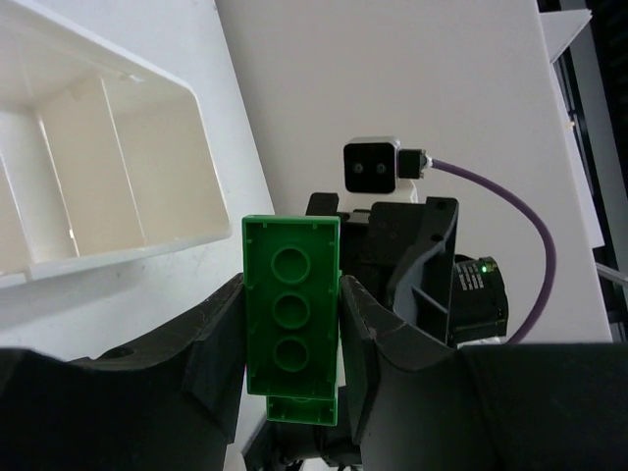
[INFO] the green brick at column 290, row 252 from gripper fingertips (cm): 2.3
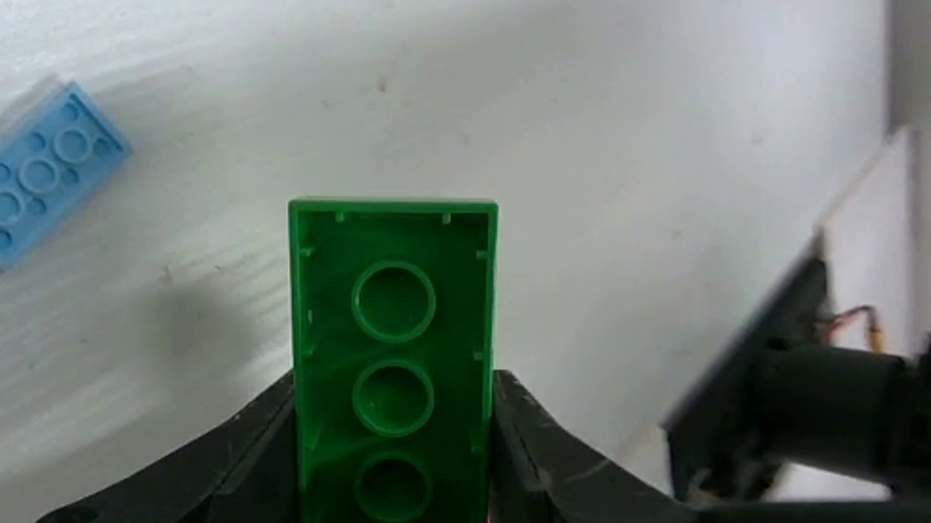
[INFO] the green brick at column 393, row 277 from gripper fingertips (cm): 4.0
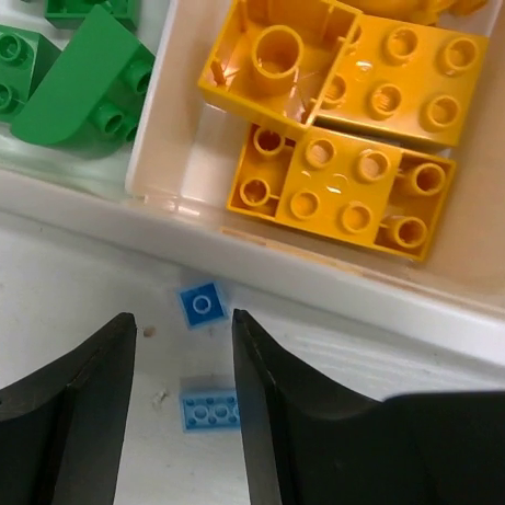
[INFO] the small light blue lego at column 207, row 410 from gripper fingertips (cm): 4.1
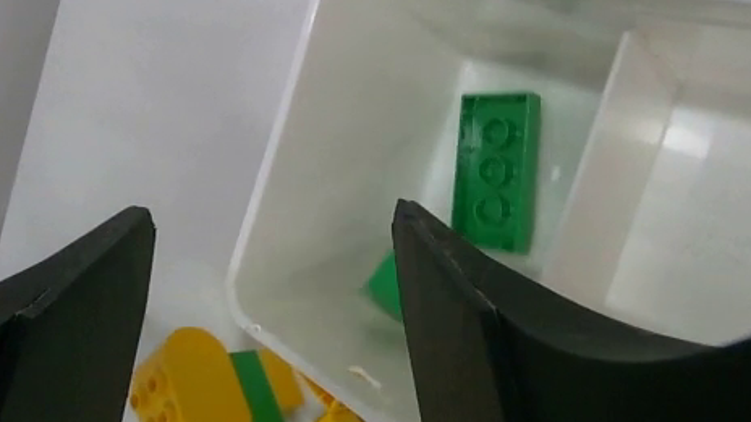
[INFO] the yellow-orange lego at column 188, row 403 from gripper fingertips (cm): 16.8
